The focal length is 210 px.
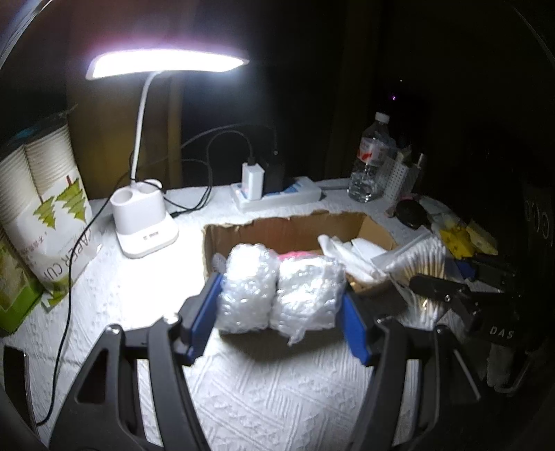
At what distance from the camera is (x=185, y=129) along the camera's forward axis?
473 millimetres

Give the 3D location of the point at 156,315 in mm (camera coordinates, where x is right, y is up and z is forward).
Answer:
(-145, -112, 211)

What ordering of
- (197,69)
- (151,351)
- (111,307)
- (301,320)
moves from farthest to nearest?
(111,307), (197,69), (301,320), (151,351)

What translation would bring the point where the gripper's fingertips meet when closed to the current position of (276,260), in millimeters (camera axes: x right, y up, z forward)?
(1, 15, -18)

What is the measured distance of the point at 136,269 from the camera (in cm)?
25.4

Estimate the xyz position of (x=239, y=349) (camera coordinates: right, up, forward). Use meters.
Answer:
(-0.040, -0.140, 0.204)

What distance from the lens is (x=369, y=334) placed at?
0.223 feet

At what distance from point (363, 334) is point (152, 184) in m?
0.33

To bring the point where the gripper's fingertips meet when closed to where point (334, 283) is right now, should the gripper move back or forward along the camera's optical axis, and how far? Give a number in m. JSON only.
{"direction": "back", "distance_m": 0.029}

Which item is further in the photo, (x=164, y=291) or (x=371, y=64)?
(x=371, y=64)

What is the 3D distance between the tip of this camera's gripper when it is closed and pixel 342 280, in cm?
4.4

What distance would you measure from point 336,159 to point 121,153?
984 millimetres

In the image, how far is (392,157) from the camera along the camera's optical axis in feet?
1.60

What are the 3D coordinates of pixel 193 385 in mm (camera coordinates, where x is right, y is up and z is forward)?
(-84, -166, 159)

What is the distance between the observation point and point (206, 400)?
15.0cm

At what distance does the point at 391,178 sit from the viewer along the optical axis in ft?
1.67

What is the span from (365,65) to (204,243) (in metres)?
1.07

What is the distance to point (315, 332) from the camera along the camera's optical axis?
23.4 cm

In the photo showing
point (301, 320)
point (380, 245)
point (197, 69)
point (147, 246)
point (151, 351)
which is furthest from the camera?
point (380, 245)

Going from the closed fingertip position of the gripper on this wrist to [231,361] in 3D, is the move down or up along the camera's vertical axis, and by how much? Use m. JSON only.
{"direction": "down", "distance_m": 0.114}

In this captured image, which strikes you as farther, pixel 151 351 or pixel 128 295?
pixel 128 295

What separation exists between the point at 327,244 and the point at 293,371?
0.18m

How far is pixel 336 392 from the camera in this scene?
17.3 cm

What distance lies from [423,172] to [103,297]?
2.654ft

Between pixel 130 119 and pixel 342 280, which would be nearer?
pixel 342 280

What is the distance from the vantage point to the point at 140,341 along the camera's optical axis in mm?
62

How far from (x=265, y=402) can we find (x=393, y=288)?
258 millimetres
